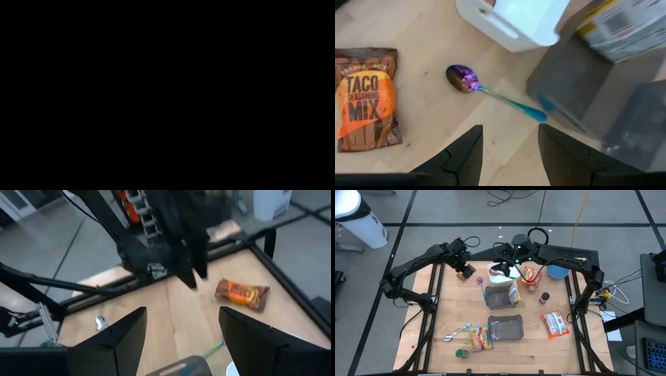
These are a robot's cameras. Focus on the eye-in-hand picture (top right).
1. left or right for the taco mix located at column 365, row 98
Left
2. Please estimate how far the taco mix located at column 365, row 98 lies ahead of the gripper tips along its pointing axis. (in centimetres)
10.9 cm
